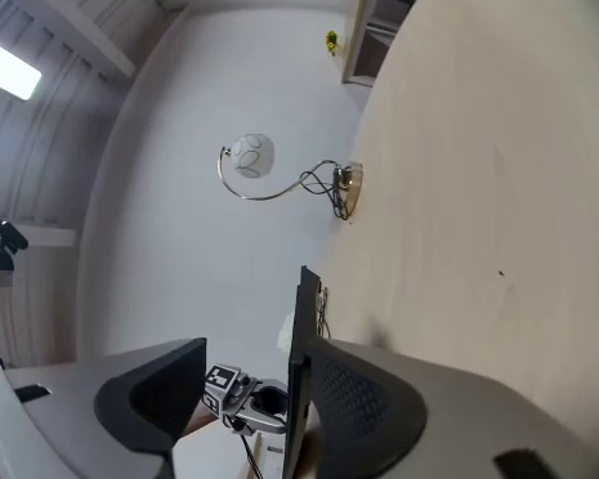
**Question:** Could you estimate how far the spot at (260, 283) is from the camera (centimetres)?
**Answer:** 119.7 centimetres

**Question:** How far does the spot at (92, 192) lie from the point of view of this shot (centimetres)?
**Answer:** 102.5 centimetres

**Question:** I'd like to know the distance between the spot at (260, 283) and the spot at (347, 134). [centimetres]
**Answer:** 116.4 centimetres

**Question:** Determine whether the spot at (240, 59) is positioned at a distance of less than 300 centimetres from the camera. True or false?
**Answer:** true

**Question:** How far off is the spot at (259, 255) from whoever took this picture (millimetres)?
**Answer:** 1203 millimetres

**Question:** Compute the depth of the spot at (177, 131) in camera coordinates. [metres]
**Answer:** 1.199 metres

